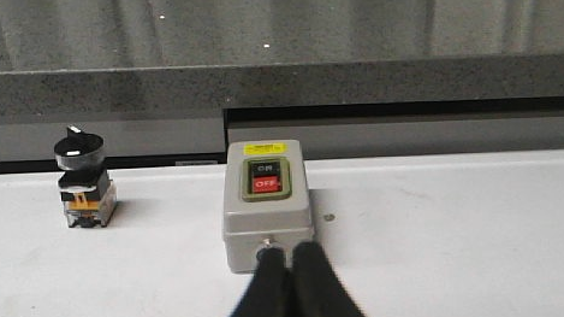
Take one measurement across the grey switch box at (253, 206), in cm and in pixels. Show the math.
True size ~ 5.6 cm
Opposite edges: (223, 210), (309, 200)
Size in pixels = sqrt((309 - 223)**2 + (210 - 200)**2) = 87 px
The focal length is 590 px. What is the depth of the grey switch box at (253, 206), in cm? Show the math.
Depth = focal length * true size / size in pixels = 590 * 5.6 / 87 = 38.0 cm
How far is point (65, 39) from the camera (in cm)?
57.7
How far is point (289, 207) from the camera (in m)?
0.380
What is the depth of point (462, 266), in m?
0.399
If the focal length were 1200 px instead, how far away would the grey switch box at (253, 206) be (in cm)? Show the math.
Depth = focal length * true size / size in pixels = 1200 * 5.6 / 87 = 77.2 cm
